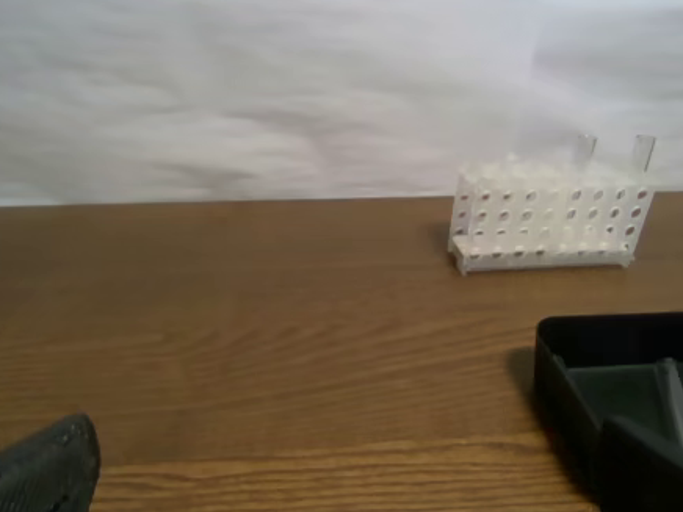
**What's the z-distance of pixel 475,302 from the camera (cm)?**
45.0 centimetres

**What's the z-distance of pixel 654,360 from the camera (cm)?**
37.5 centimetres

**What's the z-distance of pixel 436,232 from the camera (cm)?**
56.8 centimetres

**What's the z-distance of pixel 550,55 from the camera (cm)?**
58.5 centimetres

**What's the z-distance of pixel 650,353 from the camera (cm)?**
37.2 centimetres

